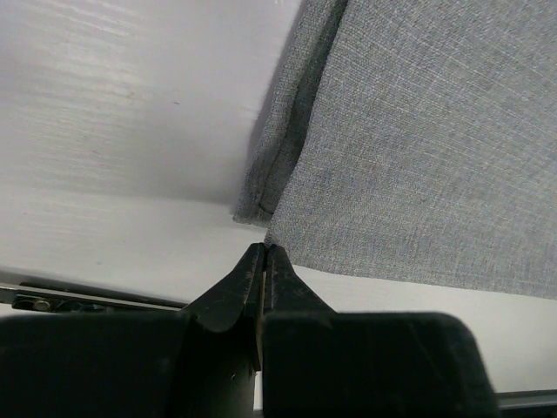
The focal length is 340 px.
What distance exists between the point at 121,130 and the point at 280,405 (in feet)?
0.428

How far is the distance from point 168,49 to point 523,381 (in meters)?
0.513

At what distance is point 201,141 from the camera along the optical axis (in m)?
0.142

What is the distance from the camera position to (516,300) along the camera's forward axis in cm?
27.8

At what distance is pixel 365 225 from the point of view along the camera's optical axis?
182mm

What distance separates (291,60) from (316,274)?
123mm

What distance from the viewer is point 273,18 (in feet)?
0.394

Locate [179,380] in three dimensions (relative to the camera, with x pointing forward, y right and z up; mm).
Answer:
(36, -11, -18)

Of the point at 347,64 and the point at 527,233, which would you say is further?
the point at 527,233

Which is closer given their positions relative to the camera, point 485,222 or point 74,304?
point 74,304

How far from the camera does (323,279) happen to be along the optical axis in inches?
8.28

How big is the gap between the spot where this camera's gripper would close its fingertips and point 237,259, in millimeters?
42

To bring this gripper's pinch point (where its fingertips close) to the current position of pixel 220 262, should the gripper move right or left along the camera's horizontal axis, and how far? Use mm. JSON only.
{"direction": "left", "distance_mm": 27}

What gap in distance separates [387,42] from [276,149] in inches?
2.44

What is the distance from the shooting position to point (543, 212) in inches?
8.49

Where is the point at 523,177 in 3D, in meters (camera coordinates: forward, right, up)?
(0.194, 0.140, 0.021)

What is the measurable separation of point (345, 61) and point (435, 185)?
8.6 cm

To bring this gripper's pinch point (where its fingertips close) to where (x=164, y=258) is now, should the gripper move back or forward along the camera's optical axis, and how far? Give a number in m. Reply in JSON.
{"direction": "forward", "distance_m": 0.025}

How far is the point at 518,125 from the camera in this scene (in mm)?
172

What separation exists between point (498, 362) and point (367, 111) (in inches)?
13.55

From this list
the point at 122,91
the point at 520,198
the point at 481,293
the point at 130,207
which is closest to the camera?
the point at 122,91

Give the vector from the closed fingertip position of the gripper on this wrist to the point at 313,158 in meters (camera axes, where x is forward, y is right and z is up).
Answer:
(0.005, 0.021, 0.041)

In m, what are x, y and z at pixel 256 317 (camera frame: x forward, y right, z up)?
(0.080, -0.006, -0.024)

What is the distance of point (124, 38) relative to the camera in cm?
11.5

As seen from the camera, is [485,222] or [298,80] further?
[485,222]

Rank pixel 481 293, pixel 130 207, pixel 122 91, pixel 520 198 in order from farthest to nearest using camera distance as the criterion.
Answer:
pixel 481 293 → pixel 520 198 → pixel 130 207 → pixel 122 91

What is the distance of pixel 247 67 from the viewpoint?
0.128 meters
